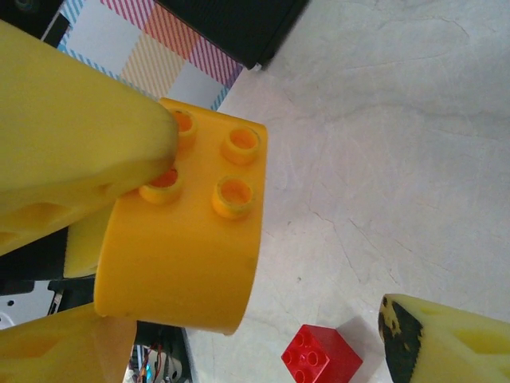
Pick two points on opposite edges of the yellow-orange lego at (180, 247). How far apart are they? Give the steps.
True size ≈ 5.2 cm
Edges: (164, 323), (211, 111)
Size in pixels = √((211 − 164)² + (323 − 111)²) = 217 px
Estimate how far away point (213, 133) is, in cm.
7.8
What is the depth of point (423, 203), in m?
0.225
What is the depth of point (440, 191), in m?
0.220
